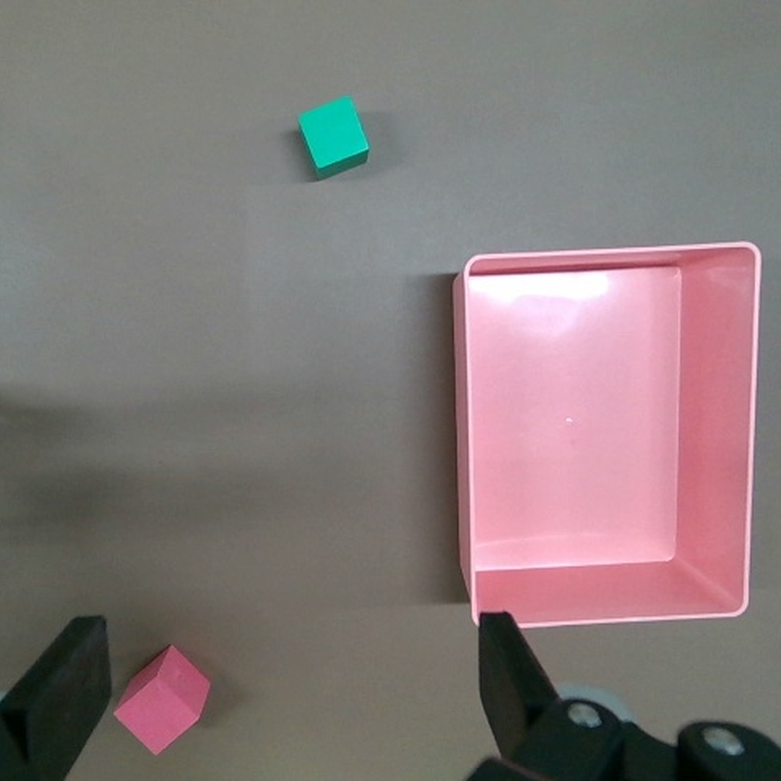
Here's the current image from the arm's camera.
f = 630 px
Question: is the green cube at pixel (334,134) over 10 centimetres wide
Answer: no

